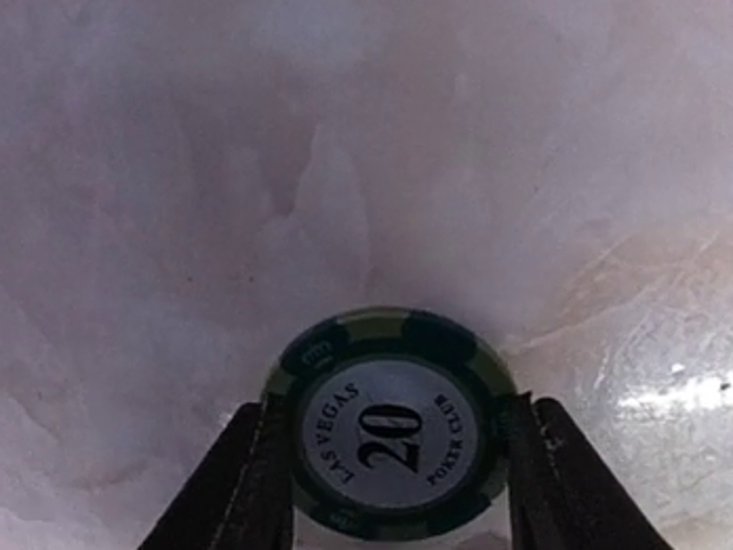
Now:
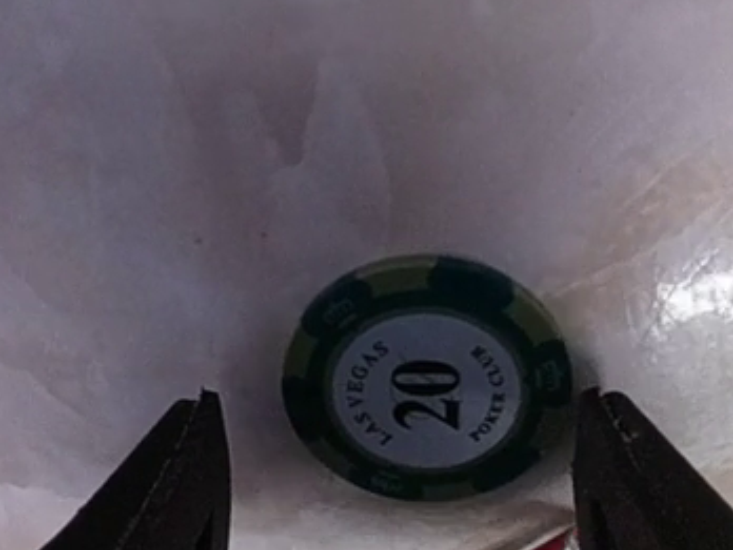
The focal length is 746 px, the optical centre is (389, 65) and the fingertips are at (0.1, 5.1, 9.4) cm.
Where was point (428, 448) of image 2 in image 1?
[387, 488]
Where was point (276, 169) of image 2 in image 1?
[268, 219]
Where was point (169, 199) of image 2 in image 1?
[166, 238]
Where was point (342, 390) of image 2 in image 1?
[312, 428]
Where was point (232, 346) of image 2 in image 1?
[211, 380]
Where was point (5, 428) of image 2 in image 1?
out of view
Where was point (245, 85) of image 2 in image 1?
[246, 140]
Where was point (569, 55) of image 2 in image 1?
[537, 137]
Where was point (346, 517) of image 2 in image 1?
out of view
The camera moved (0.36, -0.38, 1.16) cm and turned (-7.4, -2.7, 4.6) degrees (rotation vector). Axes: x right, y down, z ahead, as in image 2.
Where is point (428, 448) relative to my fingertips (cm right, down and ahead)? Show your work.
Same point in image 1: (387, 488)
Lens distortion: too large to triangulate
Estimated depth: about 9.6 cm
Right of the camera: about 0.6 cm
Down from the camera: about 5.4 cm
From the fingertips = (right, down, depth) - fingertips = (0.6, 5.4, 9.6) - (0.1, 5.1, 9.4) = (0.5, 0.3, 0.2) cm
Would closing now pinch that exact spot? yes
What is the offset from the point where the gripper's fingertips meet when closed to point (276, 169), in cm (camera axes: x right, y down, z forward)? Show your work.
Same point in image 1: (268, 219)
Lens distortion: too large to triangulate
Estimated depth: about 9.4 cm
Right of the camera = (x - centre x) * depth / focal length = (276 - 389) * 9.4 / 746 = -1.4 cm
Down from the camera = (y - centre y) * depth / focal length = (169 - 65) * 9.4 / 746 = 1.3 cm
From the fingertips = (right, down, depth) - fingertips = (-1.4, 1.3, 9.4) - (0.1, 5.1, 9.4) = (-1.5, -3.8, 0.0) cm
Would closing now pinch that exact spot? no
